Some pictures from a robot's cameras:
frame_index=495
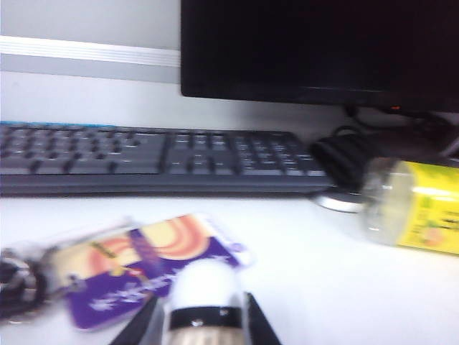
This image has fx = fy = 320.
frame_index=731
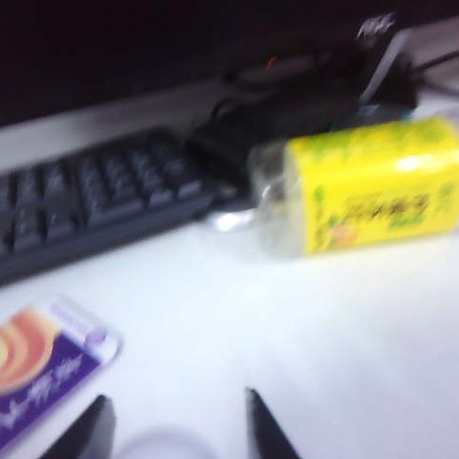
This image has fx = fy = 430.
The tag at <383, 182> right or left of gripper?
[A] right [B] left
A
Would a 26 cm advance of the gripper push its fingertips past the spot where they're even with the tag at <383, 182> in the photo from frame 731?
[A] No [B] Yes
B
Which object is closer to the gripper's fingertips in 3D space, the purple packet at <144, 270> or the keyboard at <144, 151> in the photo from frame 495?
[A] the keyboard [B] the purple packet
B
